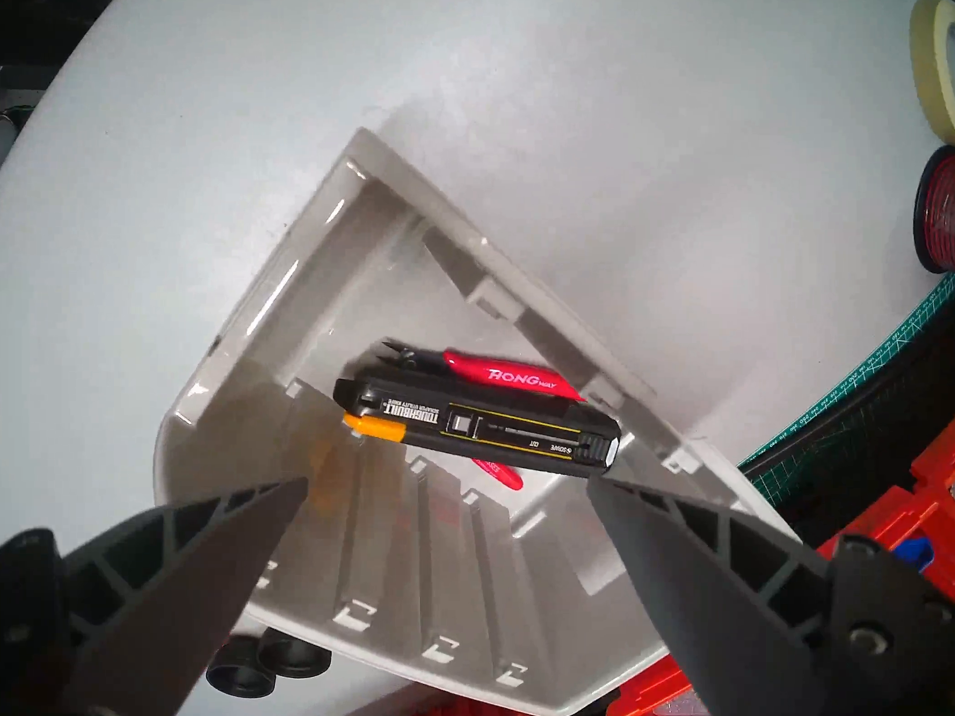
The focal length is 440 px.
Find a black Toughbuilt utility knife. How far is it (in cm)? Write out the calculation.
Position in the image: (477, 429)
Opposite edges: (333, 393), (619, 446)
Size in pixels = √((619 - 333)² + (446 - 393)²) = 291 px
Physical size ≈ 16.2 cm
Distance from the camera = focal length × physical size / size in pixels = 440 × 16.2 / 291 = 24.5 cm
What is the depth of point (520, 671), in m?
0.200
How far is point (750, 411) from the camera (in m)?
0.286
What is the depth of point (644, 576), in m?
0.089
